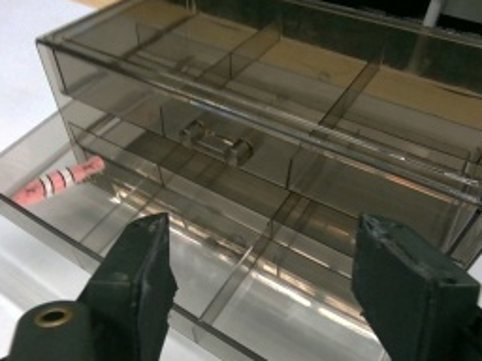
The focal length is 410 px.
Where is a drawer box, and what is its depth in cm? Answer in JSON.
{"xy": [279, 113], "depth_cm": 17.2}
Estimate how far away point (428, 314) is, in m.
0.07
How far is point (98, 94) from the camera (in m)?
0.22
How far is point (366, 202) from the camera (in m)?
0.17
